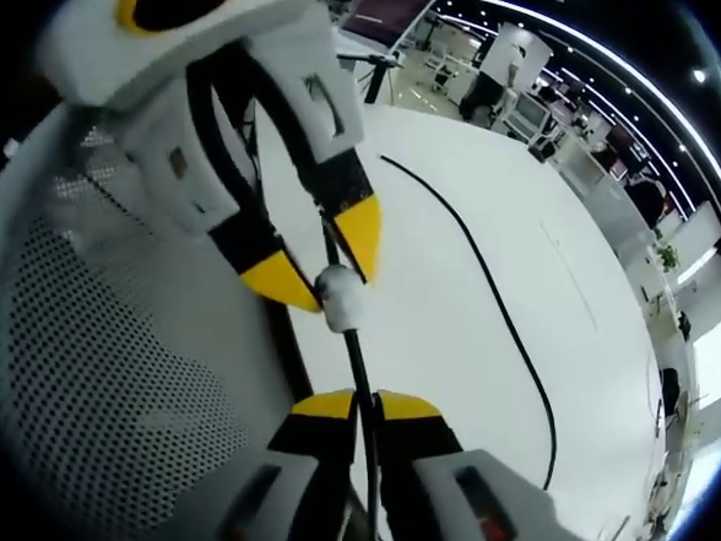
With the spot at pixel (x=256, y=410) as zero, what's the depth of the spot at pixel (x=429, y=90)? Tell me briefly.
by 354.7 cm
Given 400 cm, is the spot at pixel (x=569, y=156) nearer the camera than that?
Yes
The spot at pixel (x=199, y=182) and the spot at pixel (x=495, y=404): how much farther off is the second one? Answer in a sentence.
It's 17.9 cm farther away.
